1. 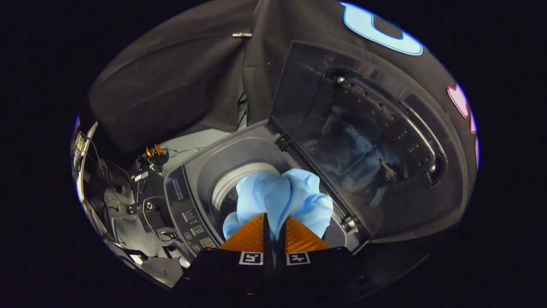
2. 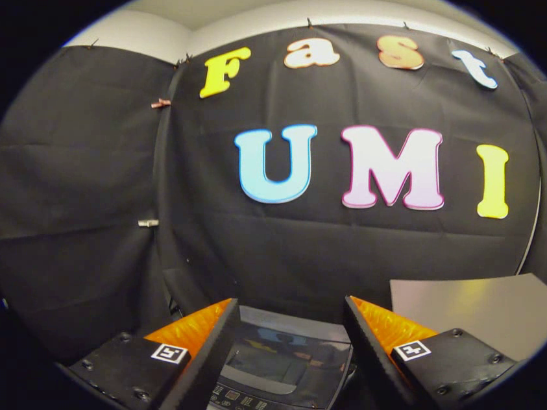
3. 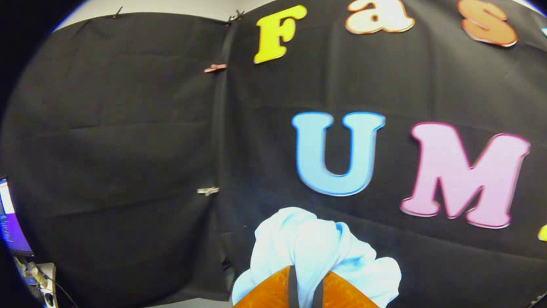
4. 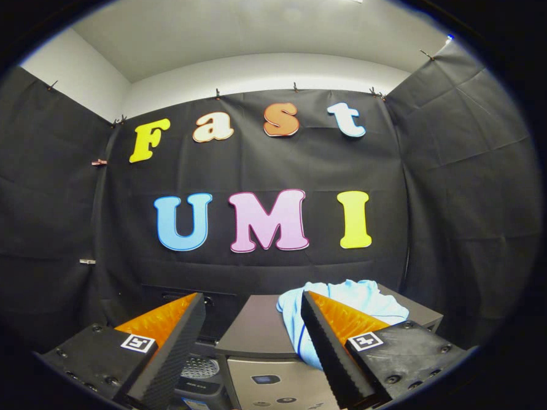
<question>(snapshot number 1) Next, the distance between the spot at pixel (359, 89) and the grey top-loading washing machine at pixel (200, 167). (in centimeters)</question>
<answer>~30.2 cm</answer>
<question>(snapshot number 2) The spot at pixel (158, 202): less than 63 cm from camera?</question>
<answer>no</answer>
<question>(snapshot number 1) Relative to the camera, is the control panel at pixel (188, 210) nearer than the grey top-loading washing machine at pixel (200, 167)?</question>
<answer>yes</answer>
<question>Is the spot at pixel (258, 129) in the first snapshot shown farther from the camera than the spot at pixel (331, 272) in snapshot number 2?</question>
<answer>no</answer>
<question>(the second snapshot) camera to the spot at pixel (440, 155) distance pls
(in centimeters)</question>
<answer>~52.4 cm</answer>
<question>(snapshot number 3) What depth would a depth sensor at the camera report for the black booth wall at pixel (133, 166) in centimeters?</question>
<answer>~81.2 cm</answer>
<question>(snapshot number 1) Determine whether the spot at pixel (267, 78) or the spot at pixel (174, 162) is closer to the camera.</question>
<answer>the spot at pixel (267, 78)</answer>
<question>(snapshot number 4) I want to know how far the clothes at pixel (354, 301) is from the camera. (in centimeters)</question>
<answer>~33.0 cm</answer>
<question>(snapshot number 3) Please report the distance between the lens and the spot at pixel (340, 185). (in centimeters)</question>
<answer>~69.0 cm</answer>
